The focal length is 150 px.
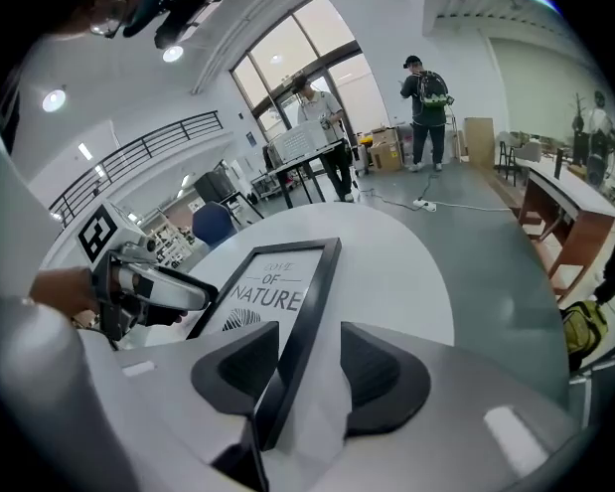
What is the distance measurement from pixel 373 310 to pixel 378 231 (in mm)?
114

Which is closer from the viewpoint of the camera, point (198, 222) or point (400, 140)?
point (198, 222)

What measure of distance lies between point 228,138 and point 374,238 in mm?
5367

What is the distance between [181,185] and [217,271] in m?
6.269

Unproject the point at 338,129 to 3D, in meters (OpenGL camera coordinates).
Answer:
(0.328, 1.239, -1.347)

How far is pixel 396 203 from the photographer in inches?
56.26

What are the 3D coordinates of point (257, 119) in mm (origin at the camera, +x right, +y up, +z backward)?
(-1408, 3585, -3400)

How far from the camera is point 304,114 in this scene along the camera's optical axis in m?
1.350

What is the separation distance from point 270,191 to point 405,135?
3586mm

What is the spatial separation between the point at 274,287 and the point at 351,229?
13.7 centimetres

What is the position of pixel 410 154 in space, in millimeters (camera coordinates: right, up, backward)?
(1766, 1562, -2032)

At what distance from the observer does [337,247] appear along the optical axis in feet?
0.604

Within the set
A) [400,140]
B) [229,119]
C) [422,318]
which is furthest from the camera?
[229,119]

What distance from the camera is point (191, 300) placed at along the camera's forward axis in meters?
0.131

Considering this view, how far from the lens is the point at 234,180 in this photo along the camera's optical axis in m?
4.521

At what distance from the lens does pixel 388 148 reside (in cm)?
205.0

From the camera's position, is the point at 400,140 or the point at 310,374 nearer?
the point at 310,374

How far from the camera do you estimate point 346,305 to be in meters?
0.131

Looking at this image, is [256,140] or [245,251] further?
[256,140]

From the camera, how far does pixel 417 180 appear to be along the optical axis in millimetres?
1645

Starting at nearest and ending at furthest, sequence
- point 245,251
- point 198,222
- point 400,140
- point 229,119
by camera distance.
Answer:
point 245,251
point 198,222
point 400,140
point 229,119

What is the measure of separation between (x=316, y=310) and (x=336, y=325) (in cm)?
2.2

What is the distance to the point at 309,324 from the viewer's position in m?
0.119
